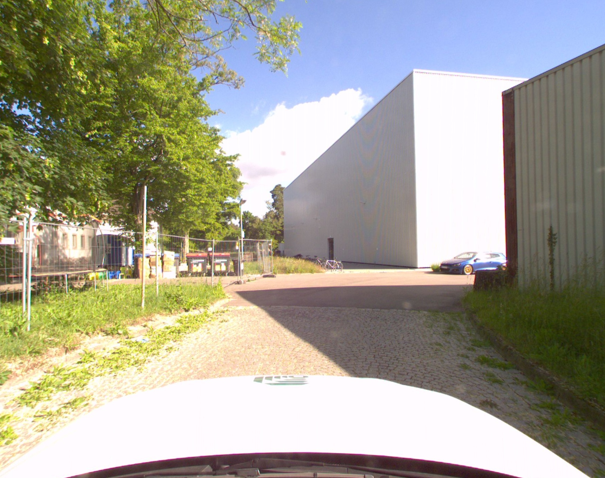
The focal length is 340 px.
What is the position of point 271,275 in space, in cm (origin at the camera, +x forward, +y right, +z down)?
(1823, -178, 199)

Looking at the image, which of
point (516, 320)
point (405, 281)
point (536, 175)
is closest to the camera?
point (516, 320)

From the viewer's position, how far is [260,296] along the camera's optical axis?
11.1 metres

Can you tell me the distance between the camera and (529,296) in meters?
6.39

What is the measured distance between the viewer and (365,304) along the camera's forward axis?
351 inches

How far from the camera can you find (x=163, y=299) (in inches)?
314

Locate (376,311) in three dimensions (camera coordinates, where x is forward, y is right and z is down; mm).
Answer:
(8106, 1709, 1699)

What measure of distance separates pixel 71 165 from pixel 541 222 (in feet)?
34.5

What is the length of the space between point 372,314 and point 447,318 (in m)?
1.56

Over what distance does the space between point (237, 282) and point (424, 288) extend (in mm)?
7825

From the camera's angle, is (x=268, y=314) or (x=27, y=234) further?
(x=268, y=314)

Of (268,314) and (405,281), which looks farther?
(405,281)

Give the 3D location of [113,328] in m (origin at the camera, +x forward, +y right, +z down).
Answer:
(5.73, -3.40, 1.58)

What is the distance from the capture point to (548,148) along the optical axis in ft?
28.2

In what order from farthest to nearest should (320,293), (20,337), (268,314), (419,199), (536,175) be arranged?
1. (419,199)
2. (320,293)
3. (536,175)
4. (268,314)
5. (20,337)

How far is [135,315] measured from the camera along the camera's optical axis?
263 inches

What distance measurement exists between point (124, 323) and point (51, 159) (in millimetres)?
3120

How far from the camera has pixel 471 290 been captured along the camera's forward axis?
8.69 m

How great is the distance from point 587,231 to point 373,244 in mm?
24126

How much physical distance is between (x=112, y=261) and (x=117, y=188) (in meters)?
10.4

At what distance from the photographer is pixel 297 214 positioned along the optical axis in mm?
60802

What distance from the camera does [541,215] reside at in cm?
874

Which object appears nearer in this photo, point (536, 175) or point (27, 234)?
point (27, 234)
